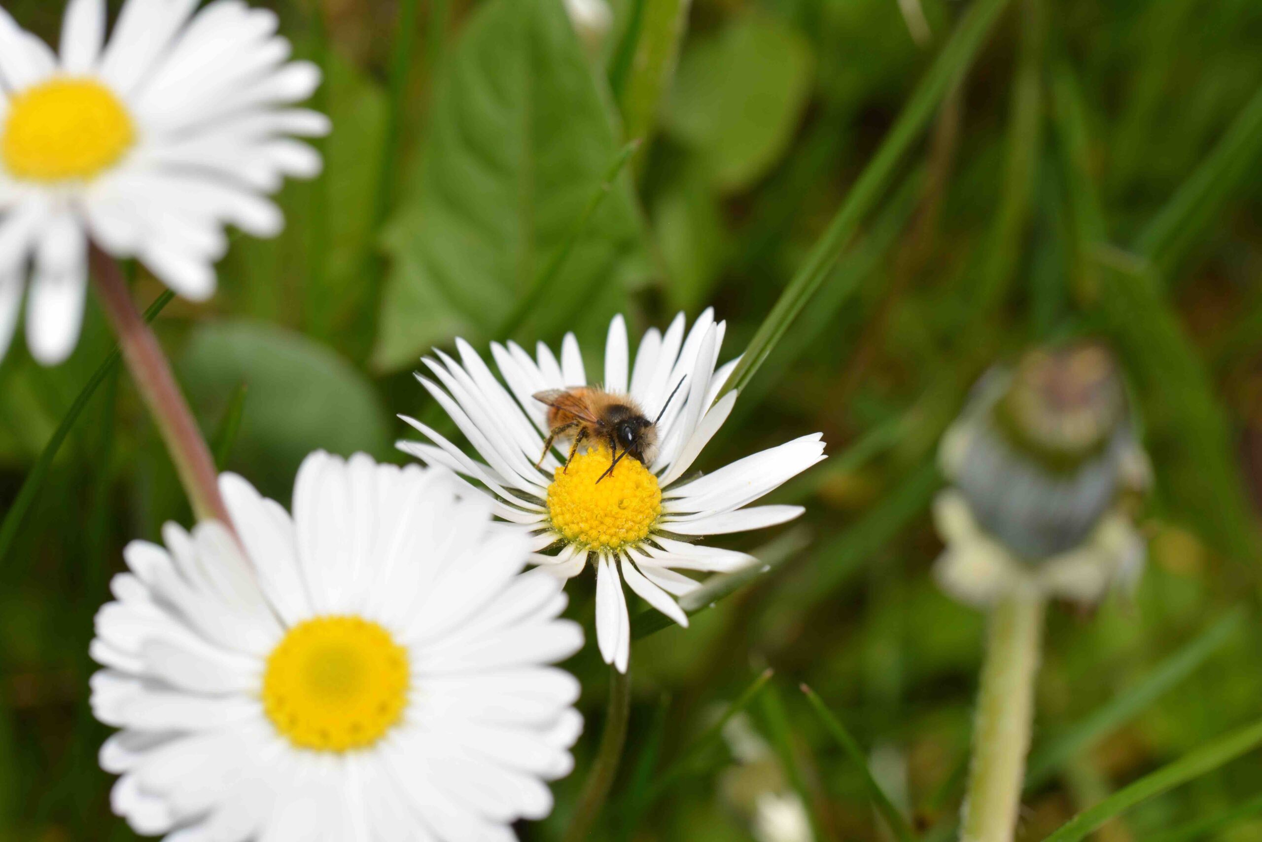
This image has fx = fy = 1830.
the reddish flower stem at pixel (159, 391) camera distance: 92 millimetres
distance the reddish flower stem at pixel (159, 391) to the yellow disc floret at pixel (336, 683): 17 millimetres
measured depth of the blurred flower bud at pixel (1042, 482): 122 millimetres
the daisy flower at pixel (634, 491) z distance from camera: 104 millimetres
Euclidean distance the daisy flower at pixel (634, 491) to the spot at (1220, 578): 83 millimetres
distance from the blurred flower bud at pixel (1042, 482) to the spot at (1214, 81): 77 millimetres
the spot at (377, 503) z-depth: 95 millimetres
